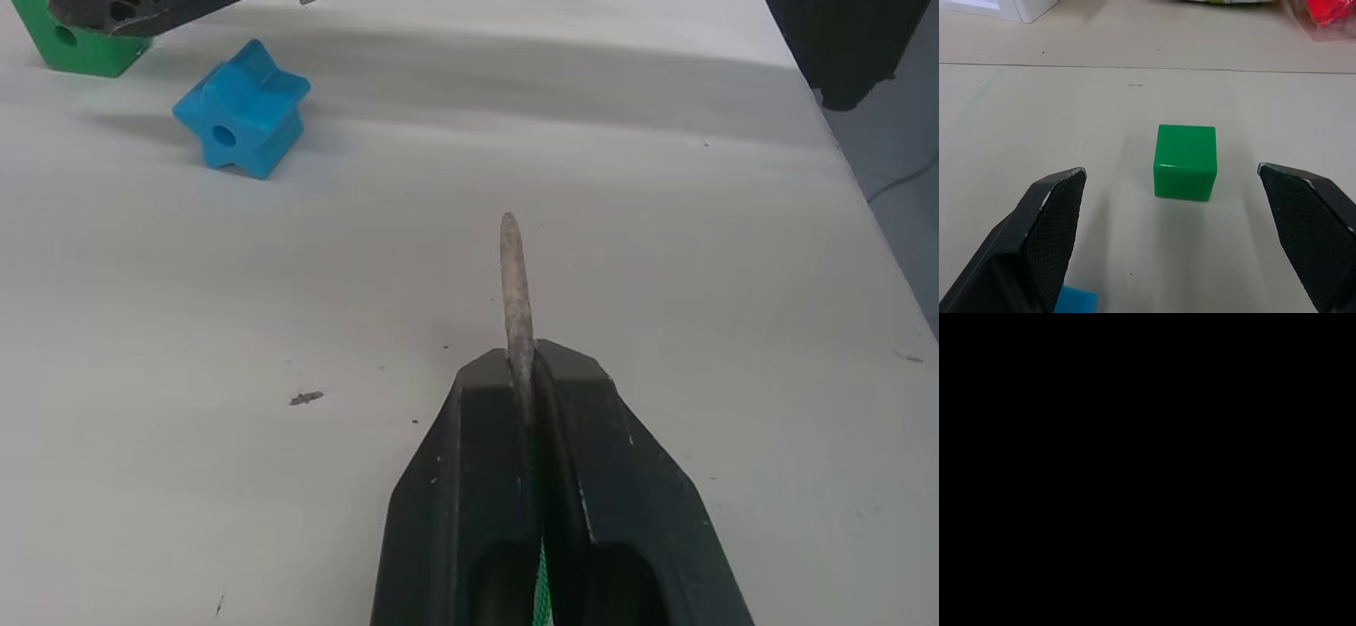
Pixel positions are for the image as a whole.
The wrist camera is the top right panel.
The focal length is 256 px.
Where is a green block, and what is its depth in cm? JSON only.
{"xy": [1185, 162], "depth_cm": 11.4}
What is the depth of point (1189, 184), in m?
0.121
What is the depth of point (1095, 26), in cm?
27.2
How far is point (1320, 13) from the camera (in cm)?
24.1
